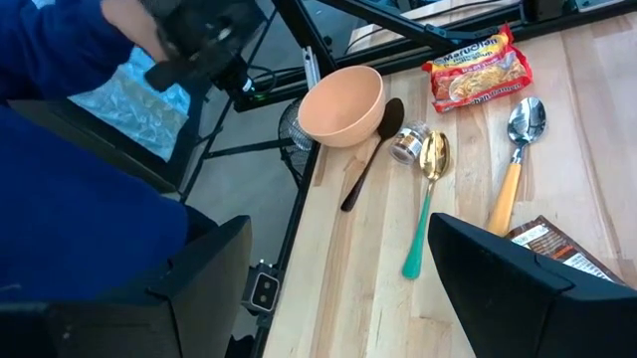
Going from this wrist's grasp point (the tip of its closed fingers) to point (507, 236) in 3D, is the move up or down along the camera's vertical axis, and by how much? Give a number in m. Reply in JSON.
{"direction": "down", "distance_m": 0.041}

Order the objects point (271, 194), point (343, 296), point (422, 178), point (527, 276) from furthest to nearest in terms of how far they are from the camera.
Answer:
point (271, 194)
point (422, 178)
point (343, 296)
point (527, 276)

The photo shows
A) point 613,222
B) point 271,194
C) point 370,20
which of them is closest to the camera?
point 613,222

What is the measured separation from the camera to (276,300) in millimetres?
445

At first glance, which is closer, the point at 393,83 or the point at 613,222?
the point at 613,222

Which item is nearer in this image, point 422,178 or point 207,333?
point 207,333

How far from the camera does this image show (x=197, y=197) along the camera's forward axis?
7.289ft

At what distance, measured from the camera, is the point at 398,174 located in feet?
1.55

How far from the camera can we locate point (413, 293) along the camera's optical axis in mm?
370

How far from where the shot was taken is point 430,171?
432 millimetres

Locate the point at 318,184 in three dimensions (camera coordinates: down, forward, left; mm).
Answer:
(13, 541, -2)

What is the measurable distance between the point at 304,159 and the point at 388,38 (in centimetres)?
75.7

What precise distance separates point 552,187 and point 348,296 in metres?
0.27

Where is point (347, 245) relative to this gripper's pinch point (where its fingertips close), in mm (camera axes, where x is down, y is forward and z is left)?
(77, 339, -33)

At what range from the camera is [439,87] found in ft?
1.60

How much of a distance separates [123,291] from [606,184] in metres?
0.44

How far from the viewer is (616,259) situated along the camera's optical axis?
298 mm

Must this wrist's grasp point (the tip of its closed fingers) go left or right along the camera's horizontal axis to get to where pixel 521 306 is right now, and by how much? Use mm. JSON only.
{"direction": "right", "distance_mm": 32}

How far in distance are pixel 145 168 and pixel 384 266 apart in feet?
6.86

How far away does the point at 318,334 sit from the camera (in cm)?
39.8

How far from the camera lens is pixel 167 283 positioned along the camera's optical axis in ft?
0.20

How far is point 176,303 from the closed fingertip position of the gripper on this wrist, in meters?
0.06

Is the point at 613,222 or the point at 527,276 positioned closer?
the point at 527,276

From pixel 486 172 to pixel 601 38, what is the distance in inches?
9.76

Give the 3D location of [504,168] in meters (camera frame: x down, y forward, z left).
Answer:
(-0.010, 0.399, -0.232)

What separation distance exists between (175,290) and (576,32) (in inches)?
23.74

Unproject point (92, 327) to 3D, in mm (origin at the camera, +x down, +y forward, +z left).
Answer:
(19, 40, 28)
